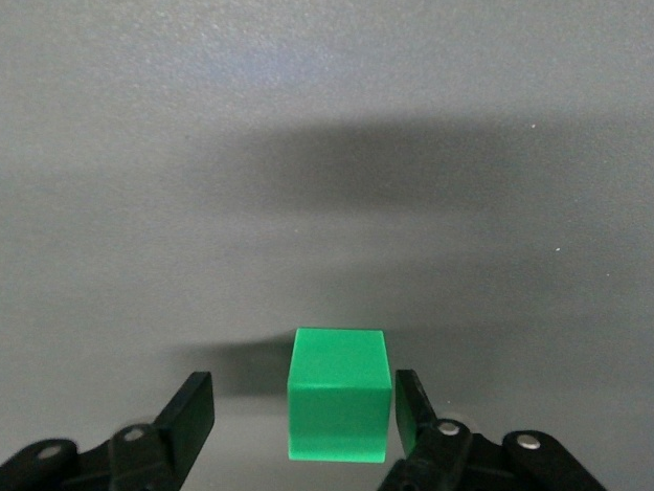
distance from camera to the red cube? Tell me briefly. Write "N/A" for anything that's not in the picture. N/A
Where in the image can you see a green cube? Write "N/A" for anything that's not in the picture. column 339, row 394
